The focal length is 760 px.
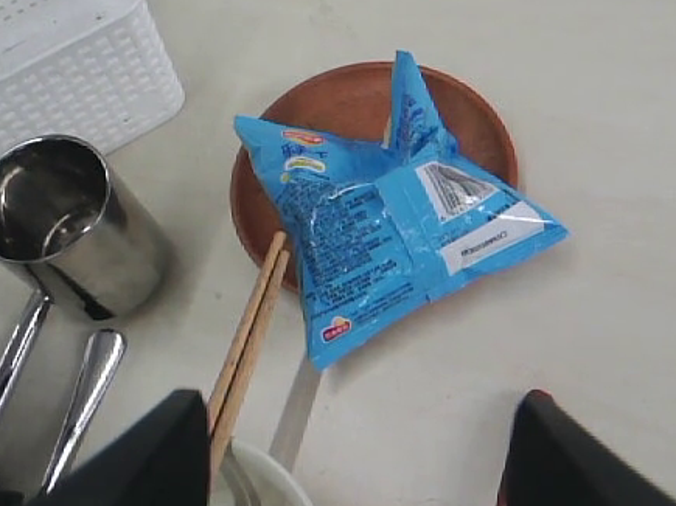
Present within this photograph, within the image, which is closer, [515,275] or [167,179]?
[515,275]

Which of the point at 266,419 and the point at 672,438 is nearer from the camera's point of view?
the point at 672,438

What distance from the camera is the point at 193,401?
0.110 meters

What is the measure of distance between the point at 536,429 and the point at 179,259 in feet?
1.086

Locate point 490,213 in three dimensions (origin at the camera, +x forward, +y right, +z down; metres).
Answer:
(0.343, 0.068, -0.018)

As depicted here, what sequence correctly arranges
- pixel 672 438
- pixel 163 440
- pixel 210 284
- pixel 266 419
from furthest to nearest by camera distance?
pixel 210 284
pixel 266 419
pixel 672 438
pixel 163 440

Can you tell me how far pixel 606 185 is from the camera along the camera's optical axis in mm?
393

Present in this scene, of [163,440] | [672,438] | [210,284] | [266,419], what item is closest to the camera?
[163,440]

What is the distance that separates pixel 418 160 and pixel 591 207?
10.6 centimetres

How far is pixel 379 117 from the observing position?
0.426 metres

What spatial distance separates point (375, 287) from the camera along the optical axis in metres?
0.343

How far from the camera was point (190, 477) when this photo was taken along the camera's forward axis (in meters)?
0.106

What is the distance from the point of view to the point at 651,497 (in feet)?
0.284

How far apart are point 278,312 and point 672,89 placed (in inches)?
9.47

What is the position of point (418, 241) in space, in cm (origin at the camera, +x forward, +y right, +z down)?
(33.9, 3.6, -0.5)

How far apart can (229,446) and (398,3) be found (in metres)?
0.292

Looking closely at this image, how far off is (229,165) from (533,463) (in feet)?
1.160

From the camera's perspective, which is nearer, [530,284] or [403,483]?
[403,483]

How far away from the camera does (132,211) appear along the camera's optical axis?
35.9 cm

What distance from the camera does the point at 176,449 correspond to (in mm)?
99

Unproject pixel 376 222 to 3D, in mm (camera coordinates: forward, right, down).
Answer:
(338, 17, -13)

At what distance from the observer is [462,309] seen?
37.6cm

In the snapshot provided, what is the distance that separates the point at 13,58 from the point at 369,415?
331 mm
